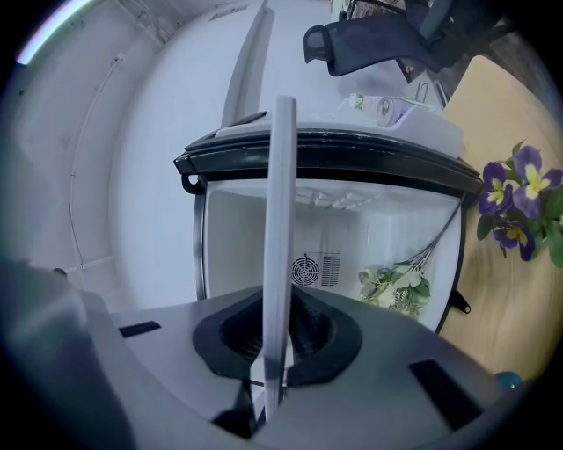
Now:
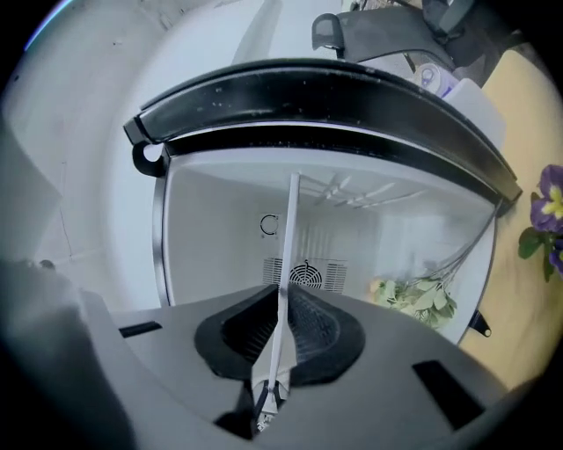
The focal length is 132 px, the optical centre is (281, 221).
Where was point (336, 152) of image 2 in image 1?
[312, 179]
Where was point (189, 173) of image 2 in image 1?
[221, 192]
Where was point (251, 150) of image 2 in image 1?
[262, 180]
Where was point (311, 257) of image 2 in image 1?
[309, 251]
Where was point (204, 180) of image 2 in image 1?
[230, 197]
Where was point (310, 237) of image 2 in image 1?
[307, 235]
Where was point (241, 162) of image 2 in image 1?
[257, 187]
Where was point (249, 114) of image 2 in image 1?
[262, 164]
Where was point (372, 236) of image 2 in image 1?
[359, 232]
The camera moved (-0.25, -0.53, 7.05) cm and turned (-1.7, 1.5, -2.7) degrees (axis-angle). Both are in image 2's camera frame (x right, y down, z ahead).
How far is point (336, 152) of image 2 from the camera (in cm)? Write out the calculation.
In image 1: (312, 179)
Lens distortion: too large to triangulate
Depth by eye ≈ 8.3 cm
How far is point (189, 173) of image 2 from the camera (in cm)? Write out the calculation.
In image 1: (221, 192)
Lens distortion: too large to triangulate
Depth by eye ≈ 10.9 cm
